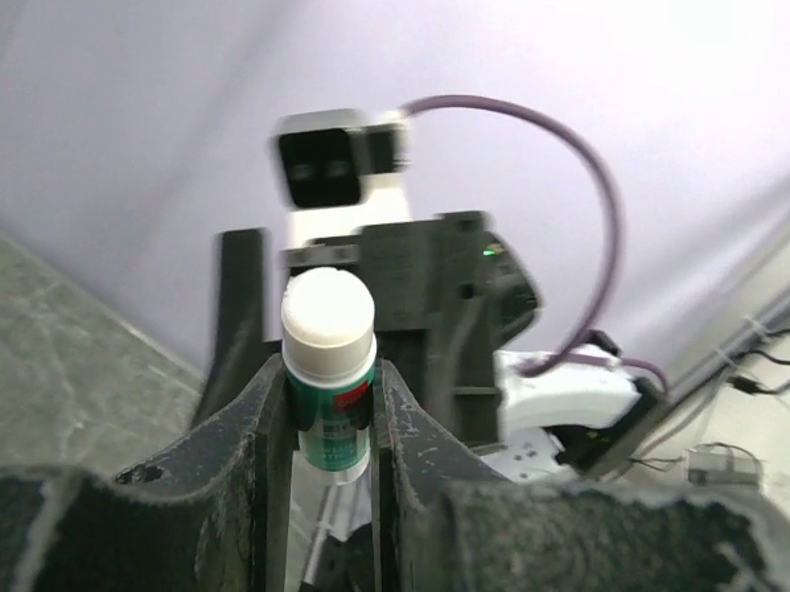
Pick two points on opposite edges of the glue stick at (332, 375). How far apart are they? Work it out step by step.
Physical span ≈ 1.7 cm
Edges: (288, 375), (373, 375)
Apparent span = 373 - 288 = 85 px
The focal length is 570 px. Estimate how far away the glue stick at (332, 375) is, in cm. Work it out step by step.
Depth = focal length × physical span / apparent span = 570 × 1.7 / 85 = 11.4 cm
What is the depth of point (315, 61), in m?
0.721
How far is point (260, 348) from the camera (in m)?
0.233
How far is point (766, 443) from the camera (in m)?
1.033
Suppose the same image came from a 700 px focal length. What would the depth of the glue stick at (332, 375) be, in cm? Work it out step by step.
Depth = focal length × physical span / apparent span = 700 × 1.7 / 85 = 14.0 cm
